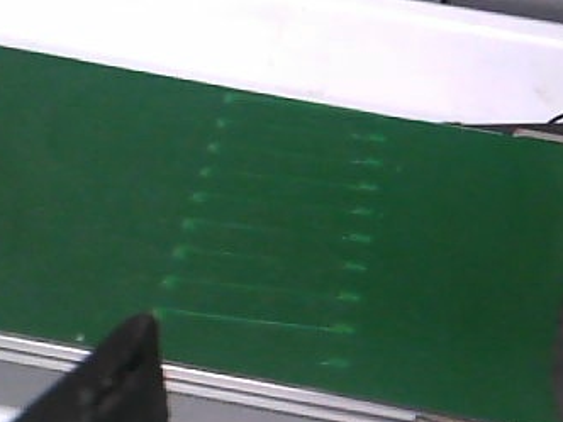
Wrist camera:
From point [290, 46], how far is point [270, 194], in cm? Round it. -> ~19 centimeters
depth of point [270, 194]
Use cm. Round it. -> It's 37 centimeters away.
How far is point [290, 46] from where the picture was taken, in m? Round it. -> Point [290, 46] sits about 0.53 meters away.
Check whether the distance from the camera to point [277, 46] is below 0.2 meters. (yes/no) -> No.
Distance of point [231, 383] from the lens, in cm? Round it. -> It's roughly 32 centimeters from the lens.
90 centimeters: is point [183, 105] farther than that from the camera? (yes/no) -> No.
